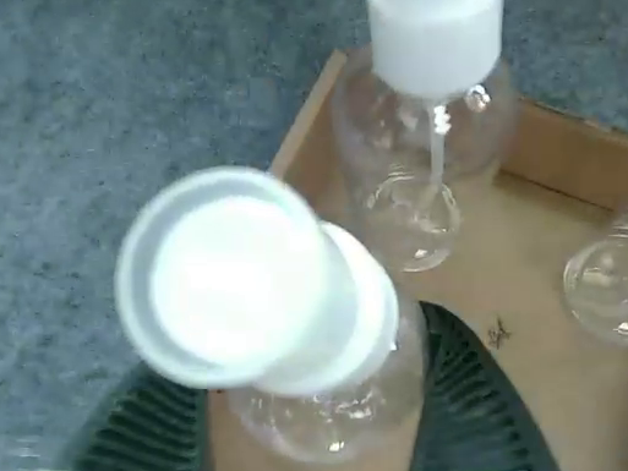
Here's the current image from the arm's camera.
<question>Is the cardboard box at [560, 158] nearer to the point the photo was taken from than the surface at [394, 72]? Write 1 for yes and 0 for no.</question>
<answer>0</answer>
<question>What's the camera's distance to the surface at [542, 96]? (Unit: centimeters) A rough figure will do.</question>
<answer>21 cm</answer>
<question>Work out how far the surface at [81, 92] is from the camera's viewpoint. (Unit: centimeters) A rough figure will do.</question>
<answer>23 cm</answer>
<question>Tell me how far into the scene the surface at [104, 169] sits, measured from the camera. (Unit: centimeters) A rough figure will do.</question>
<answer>22 cm</answer>
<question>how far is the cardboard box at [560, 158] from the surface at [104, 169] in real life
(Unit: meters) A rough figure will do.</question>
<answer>0.17 m</answer>
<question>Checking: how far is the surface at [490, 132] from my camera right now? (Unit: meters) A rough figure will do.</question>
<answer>0.11 m</answer>
